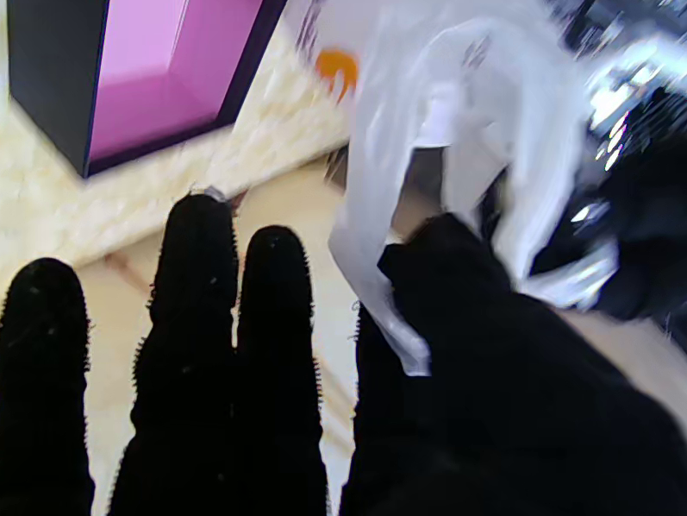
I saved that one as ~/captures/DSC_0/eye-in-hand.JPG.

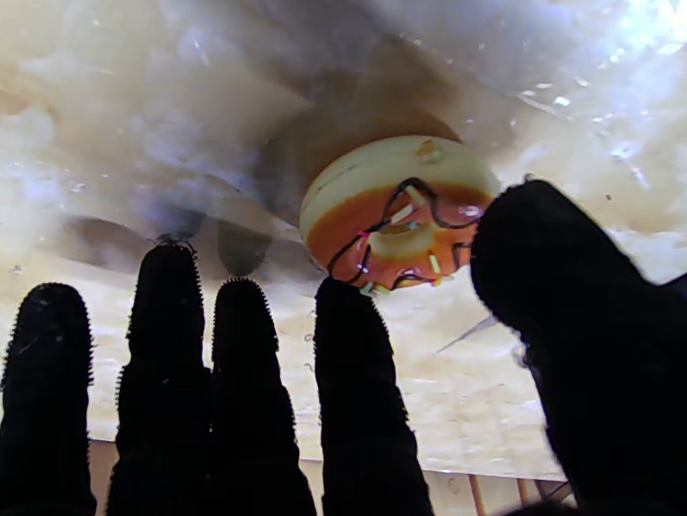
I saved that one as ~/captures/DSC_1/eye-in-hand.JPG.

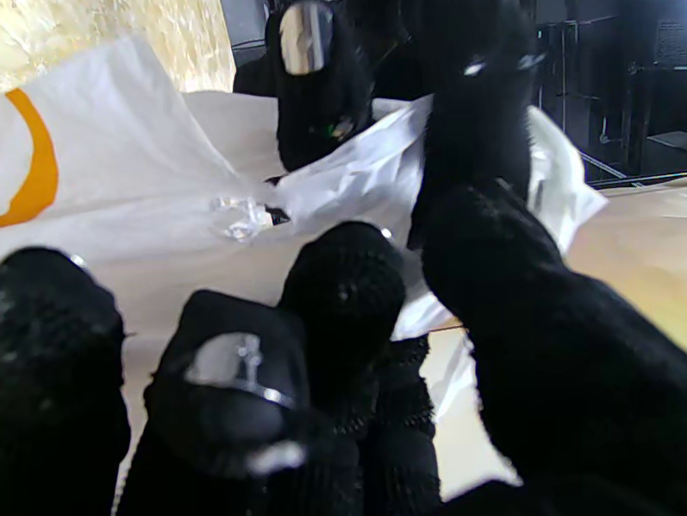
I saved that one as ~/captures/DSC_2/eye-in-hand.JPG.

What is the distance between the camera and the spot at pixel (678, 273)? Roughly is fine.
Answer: ~79 cm
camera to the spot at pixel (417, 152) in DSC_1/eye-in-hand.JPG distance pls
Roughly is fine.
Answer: ~10 cm
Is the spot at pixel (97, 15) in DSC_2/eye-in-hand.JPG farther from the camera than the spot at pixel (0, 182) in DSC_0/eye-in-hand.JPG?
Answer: yes
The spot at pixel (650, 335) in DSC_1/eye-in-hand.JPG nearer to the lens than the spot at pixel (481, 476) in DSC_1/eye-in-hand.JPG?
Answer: yes
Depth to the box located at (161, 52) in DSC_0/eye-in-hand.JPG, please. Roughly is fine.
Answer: ~33 cm
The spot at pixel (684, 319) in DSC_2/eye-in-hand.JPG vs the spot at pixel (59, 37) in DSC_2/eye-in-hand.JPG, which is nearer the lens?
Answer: the spot at pixel (59, 37) in DSC_2/eye-in-hand.JPG
